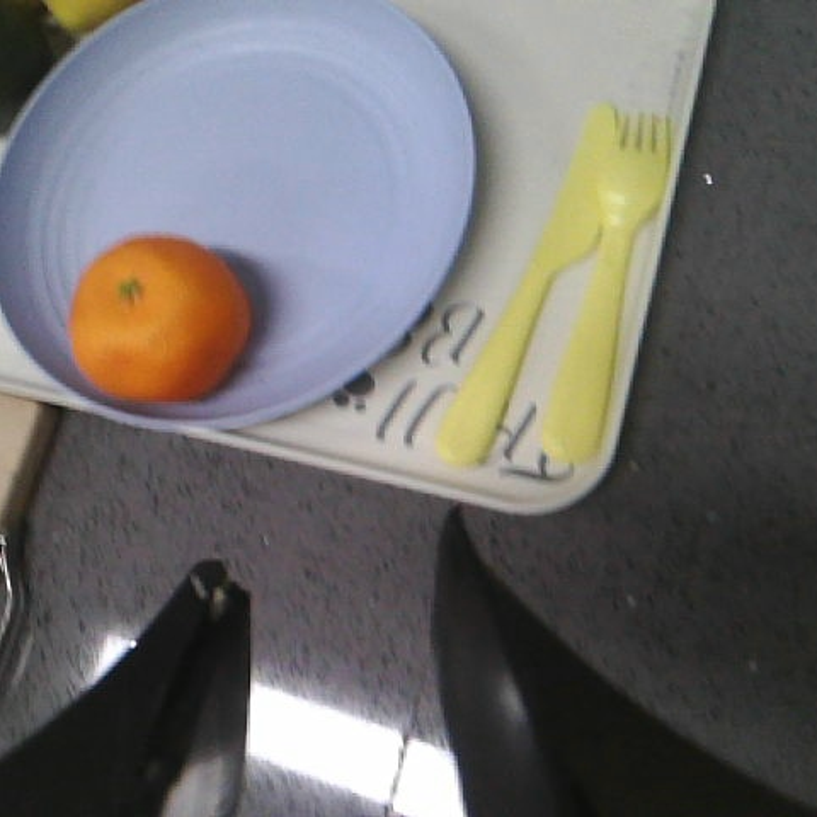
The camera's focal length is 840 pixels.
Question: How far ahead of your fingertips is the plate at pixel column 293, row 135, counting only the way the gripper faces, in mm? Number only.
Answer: 314

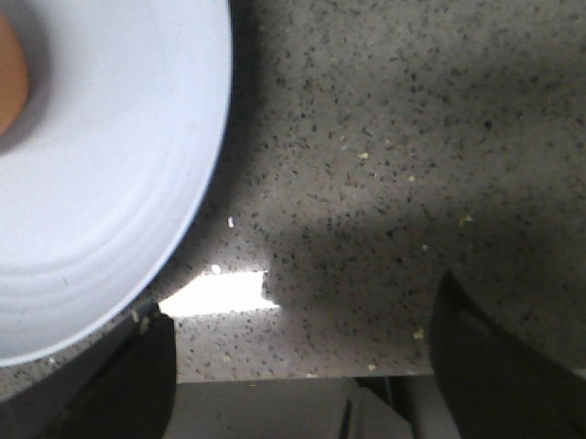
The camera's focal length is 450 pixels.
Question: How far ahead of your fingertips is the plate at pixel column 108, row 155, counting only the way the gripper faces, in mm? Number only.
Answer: 93

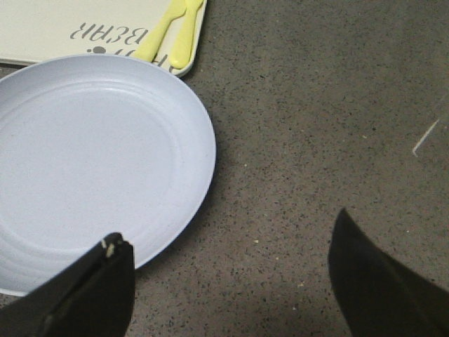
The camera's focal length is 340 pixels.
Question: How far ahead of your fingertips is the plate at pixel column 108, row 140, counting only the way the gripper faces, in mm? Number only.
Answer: 206

